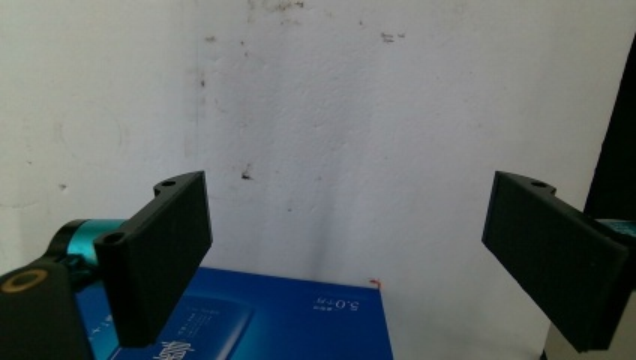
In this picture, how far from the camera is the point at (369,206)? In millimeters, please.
It's about 250 mm away.
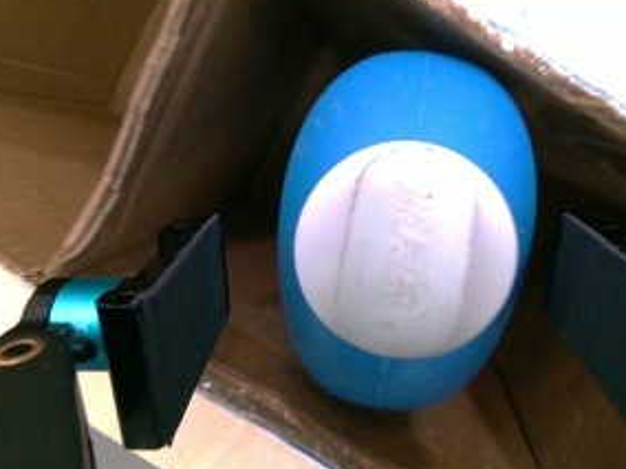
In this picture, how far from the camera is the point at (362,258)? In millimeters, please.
It's about 82 mm away.
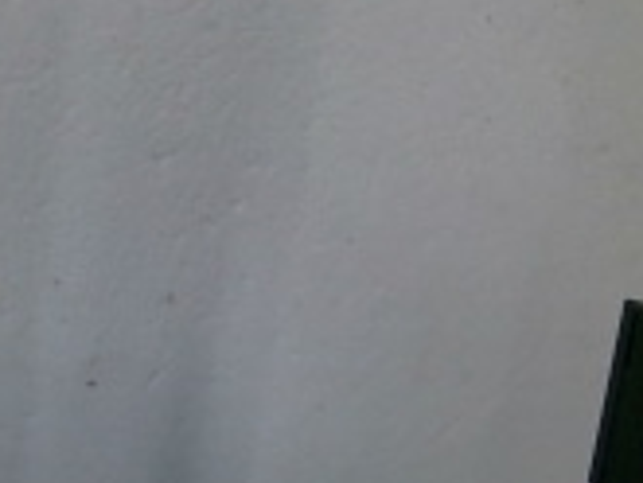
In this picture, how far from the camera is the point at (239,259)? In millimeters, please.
It's about 237 mm away.
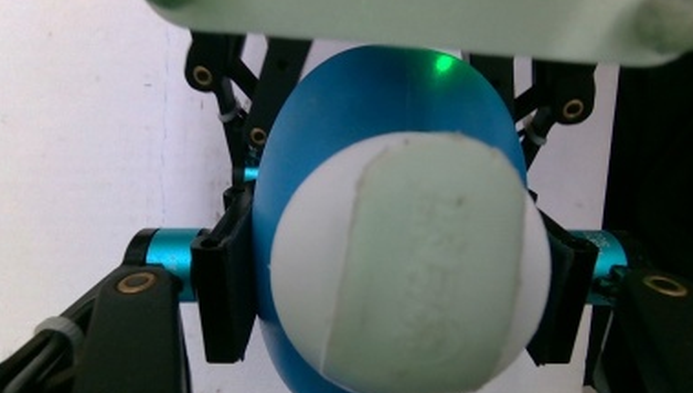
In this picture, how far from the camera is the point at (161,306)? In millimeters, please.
It's about 65 mm away.
